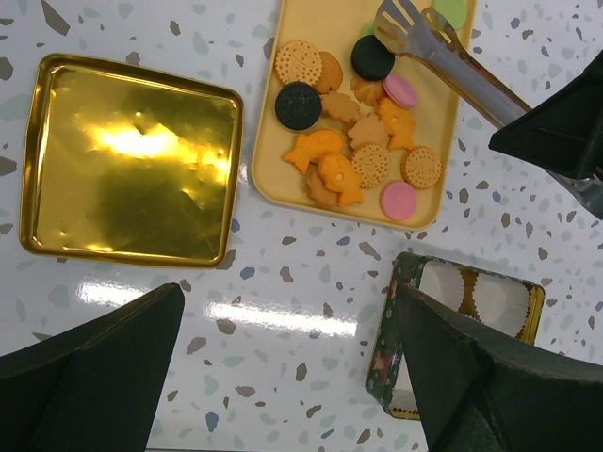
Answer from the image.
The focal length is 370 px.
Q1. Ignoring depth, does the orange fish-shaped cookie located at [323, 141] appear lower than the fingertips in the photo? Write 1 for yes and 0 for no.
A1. 0

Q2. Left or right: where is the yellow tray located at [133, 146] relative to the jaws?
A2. Left

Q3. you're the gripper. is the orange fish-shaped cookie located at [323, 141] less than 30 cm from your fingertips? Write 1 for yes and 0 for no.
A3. 1

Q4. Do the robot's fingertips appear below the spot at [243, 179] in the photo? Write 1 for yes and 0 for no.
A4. 1

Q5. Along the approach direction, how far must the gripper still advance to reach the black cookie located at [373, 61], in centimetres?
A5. About 29.8 cm

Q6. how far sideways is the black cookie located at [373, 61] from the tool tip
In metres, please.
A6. Right: 0.078 m

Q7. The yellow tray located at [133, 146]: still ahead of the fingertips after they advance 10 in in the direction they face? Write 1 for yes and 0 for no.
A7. 0

